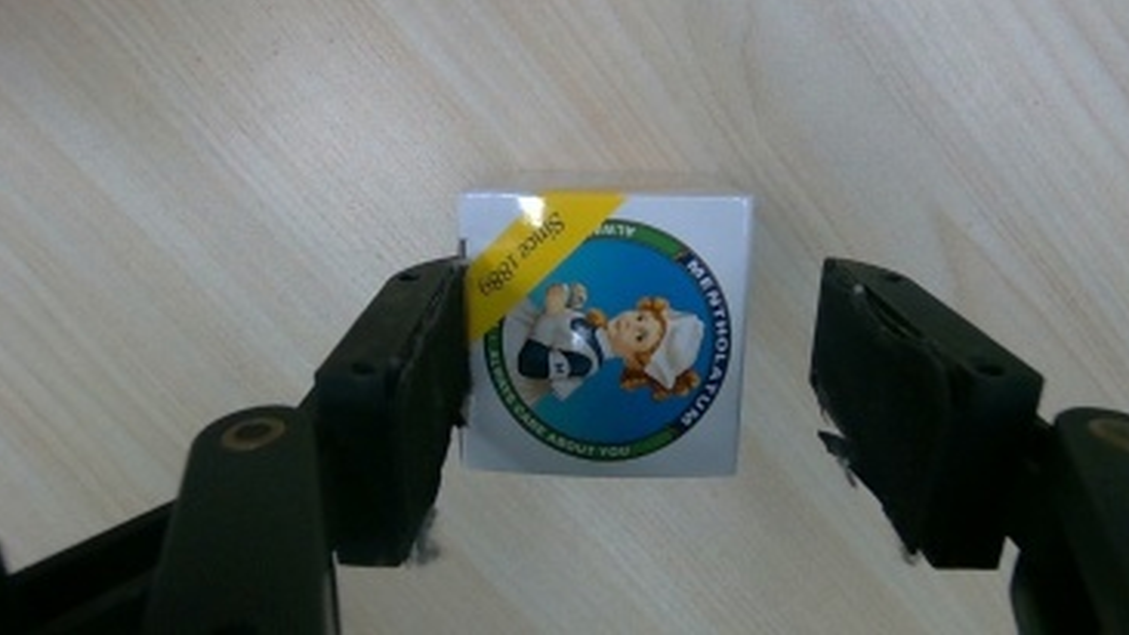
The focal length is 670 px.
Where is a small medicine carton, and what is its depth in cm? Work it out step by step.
Pixel: (609, 278)
Opposite edges: (470, 331), (741, 331)
Apparent size = 741 - 470 = 271 px
True size ~ 3.4 cm
Depth = focal length * true size / apparent size = 670 * 3.4 / 271 = 8.4 cm
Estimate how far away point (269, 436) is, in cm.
6.6
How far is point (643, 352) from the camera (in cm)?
8.4
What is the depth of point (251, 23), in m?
0.15
